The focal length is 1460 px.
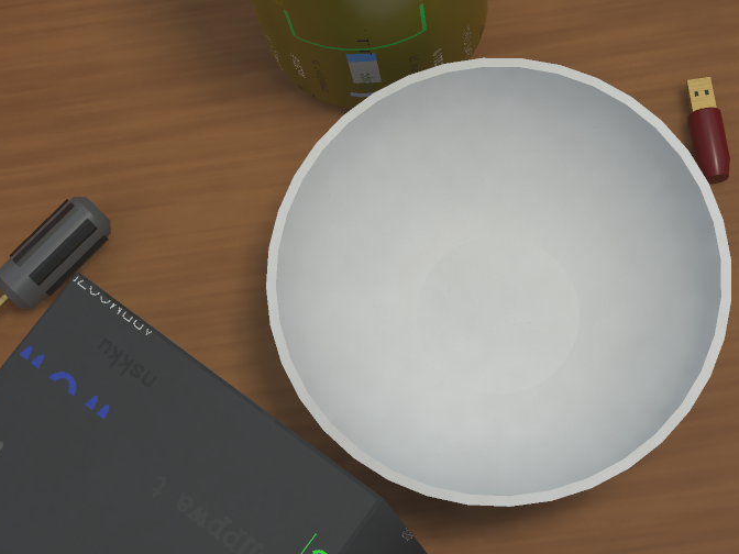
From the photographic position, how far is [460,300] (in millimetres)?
493

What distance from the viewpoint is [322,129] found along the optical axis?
517 mm

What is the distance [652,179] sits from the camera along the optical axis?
1.522 ft

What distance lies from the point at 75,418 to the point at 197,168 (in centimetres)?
24.6

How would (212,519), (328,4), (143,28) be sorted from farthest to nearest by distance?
(143,28) > (328,4) > (212,519)

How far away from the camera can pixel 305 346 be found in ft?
1.500

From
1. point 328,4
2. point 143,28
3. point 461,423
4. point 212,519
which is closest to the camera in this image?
point 212,519

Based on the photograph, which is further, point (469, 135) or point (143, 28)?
point (143, 28)

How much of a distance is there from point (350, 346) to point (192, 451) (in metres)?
0.203

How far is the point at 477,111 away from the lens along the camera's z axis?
47.6 centimetres

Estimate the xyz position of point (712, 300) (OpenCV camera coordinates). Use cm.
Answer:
(10.3, 0.7, 44.0)

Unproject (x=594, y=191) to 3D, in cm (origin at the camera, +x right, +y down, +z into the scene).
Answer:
(7.4, -2.8, 48.4)

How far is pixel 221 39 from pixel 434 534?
0.634 ft

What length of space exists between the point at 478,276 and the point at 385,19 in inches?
3.91

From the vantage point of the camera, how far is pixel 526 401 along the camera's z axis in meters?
0.481

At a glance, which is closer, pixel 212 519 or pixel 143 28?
pixel 212 519

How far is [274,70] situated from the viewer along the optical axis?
0.525 m

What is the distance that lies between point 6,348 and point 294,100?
0.437 feet

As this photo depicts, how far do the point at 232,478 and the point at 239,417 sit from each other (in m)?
0.012

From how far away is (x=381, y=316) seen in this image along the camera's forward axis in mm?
491

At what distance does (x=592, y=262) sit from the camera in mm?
490

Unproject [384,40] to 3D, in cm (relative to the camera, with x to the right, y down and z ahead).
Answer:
(0.5, -7.4, 45.5)
